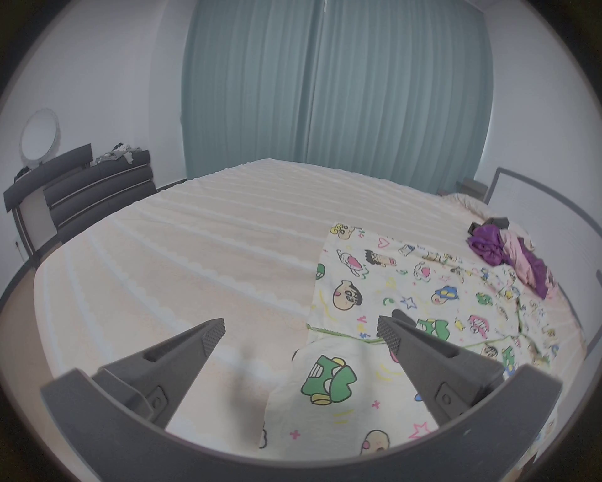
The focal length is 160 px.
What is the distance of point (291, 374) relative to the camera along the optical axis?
0.117 m

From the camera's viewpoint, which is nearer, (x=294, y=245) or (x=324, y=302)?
(x=324, y=302)

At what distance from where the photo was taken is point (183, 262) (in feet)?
0.689

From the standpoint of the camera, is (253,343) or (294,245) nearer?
(253,343)

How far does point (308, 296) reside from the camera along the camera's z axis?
19.3cm

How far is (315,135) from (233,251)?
143.8 centimetres

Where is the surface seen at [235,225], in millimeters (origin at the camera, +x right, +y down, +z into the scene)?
(-131, -31, 315)

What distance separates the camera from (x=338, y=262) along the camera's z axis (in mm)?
250

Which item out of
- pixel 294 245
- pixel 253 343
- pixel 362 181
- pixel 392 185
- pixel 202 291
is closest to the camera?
pixel 253 343

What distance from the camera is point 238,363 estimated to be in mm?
119

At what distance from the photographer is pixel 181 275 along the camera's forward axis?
0.190 m

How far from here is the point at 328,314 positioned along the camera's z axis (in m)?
0.170

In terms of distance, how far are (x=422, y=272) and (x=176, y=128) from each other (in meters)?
2.457

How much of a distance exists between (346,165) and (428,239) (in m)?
1.221

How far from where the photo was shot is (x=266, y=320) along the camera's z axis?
16.0cm

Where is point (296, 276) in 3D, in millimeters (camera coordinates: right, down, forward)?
(-5, 49, 221)

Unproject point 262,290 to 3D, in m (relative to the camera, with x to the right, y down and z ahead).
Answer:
(-0.046, 0.061, 0.193)

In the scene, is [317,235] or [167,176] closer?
[317,235]

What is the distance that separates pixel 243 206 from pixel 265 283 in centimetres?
26.2

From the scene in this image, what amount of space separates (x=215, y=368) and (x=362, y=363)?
13.5 cm

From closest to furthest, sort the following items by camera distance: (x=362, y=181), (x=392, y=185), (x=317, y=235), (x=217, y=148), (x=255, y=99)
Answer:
(x=317, y=235) < (x=362, y=181) < (x=392, y=185) < (x=255, y=99) < (x=217, y=148)

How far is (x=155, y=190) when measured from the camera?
1.453 m

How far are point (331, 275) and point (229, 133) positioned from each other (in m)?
1.857
